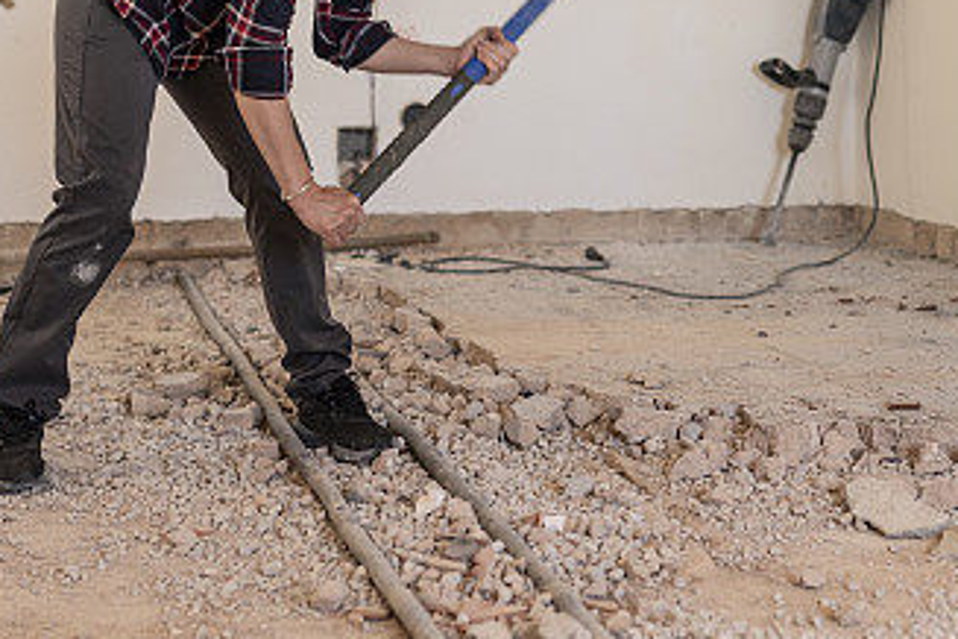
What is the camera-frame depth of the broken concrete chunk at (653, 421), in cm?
327.9
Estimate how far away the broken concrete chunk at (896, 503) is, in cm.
285.1
